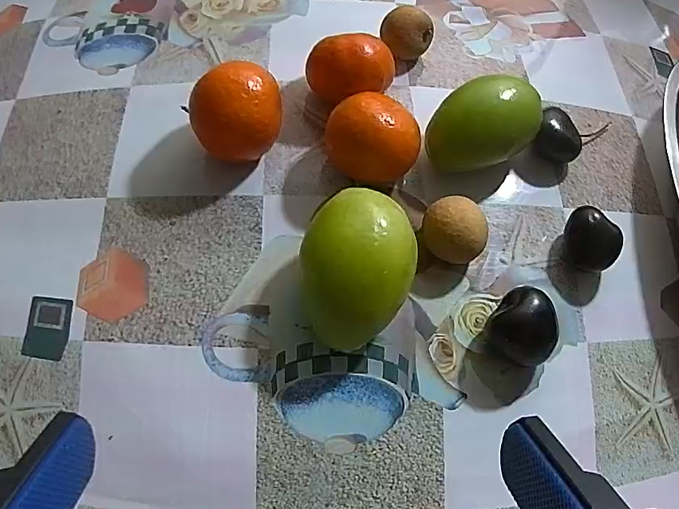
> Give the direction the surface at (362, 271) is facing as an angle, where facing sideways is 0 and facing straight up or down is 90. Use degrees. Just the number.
72
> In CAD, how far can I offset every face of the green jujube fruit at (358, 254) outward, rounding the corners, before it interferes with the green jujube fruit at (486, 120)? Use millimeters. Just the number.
38
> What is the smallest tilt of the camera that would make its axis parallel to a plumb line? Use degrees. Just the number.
22
